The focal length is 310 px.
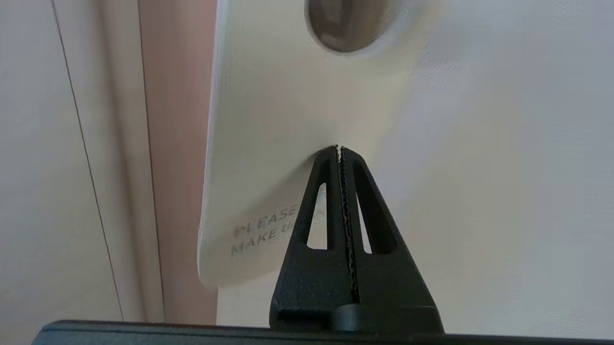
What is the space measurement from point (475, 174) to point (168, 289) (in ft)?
2.78

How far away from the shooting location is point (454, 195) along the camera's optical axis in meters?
0.16

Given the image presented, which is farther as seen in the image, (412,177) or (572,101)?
(412,177)

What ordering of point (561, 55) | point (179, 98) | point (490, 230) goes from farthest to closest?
point (179, 98) → point (490, 230) → point (561, 55)

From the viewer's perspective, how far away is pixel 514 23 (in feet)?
0.39

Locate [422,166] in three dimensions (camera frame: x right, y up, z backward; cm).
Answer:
(6.1, 0.4, -16.3)

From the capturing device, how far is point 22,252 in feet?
1.62

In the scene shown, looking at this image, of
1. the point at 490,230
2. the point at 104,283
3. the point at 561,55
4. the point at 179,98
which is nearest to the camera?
the point at 561,55

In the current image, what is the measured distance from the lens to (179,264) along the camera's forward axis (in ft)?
2.29

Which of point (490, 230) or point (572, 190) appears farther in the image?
point (490, 230)

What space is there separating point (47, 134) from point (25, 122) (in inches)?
1.14

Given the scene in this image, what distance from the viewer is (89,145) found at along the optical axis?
0.49 meters

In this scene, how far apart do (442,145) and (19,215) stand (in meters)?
0.60

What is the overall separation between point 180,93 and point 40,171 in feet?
0.78

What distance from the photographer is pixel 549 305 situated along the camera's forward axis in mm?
142

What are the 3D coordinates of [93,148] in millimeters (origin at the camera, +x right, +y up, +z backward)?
(-346, 42, -497)

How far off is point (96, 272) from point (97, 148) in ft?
0.92

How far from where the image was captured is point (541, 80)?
118 millimetres

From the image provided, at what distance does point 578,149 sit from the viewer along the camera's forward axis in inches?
4.62

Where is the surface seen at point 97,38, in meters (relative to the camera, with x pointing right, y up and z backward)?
(-0.299, 0.194, -0.438)

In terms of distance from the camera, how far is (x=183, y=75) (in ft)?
1.47

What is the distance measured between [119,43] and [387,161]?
19.55 inches

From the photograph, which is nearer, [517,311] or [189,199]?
[517,311]
